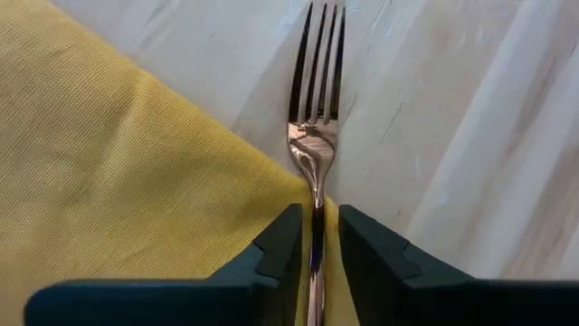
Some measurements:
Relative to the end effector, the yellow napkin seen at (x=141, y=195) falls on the left.
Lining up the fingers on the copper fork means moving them 0.1 cm left and 4.0 cm up.
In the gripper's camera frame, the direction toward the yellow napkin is up.
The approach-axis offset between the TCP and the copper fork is 1.6 cm.
